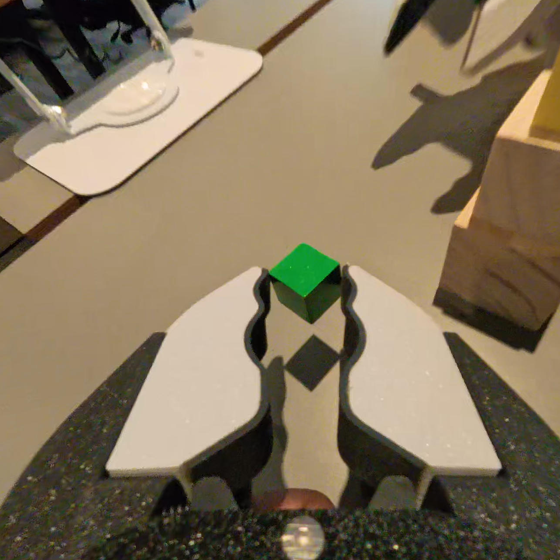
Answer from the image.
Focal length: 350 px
Given the grey table at x=205, y=236 and the green cube at x=305, y=282, the farther one from the lens is the grey table.
Ranking the spot at pixel x=82, y=389 and the spot at pixel x=498, y=389 by depth, the farther comes out as the spot at pixel x=82, y=389.
The range from the camera to the spot at pixel x=107, y=472 is 6 centimetres.
From where the picture was taken, the spot at pixel x=6, y=44 is about 123 centimetres away.
The spot at pixel x=166, y=376 sits 8 centimetres from the camera.
From the viewpoint of this photo, the spot at pixel x=377, y=407 is 7 centimetres away.
Measured in 3D, the distance from the spot at pixel x=82, y=389 to the green cube at x=305, y=282 is 15 centimetres.
